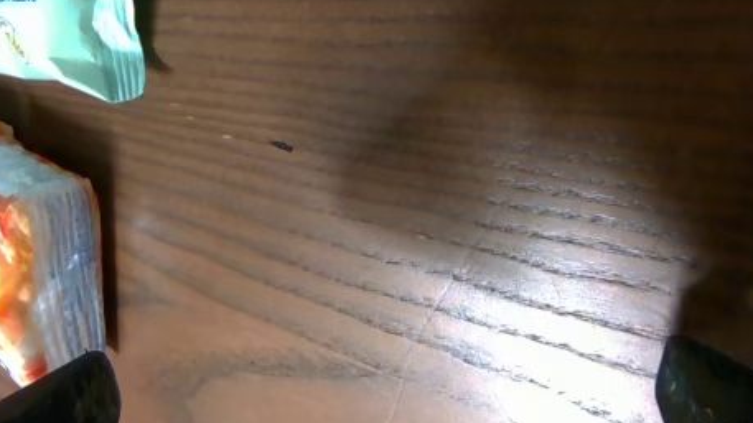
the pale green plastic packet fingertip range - 12.9cm
